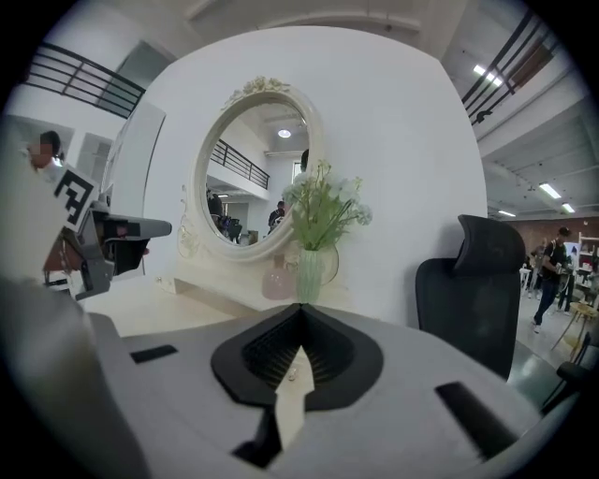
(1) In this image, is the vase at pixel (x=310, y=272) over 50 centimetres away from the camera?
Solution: no
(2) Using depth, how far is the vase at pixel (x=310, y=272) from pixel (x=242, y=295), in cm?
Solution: 17.9 centimetres
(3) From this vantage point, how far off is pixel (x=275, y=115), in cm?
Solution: 42.3 centimetres
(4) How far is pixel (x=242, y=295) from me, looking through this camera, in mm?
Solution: 315 millimetres
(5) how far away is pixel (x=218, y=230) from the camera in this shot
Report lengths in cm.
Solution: 48.3 centimetres
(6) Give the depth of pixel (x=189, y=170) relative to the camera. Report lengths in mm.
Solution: 471 millimetres
